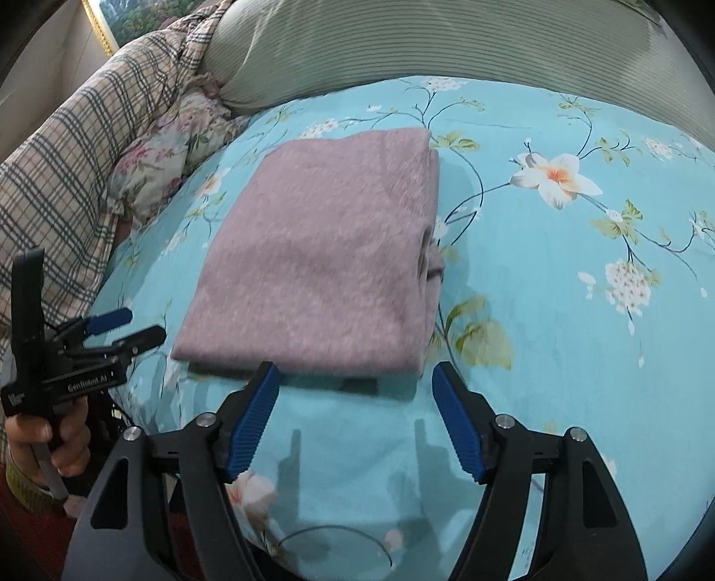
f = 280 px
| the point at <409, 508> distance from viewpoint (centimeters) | 12.5 |
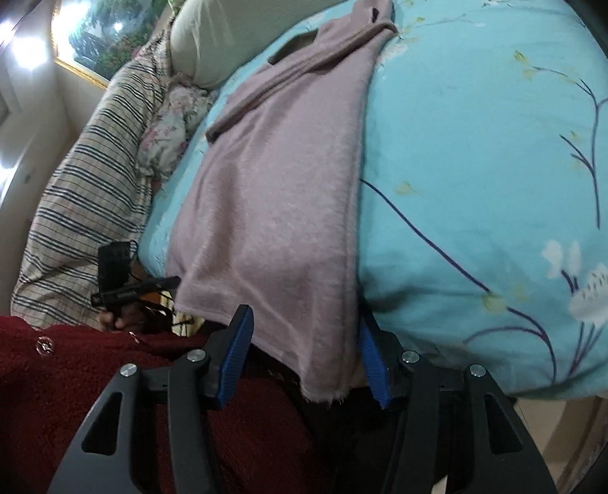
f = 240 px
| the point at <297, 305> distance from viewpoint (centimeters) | 14.3 |
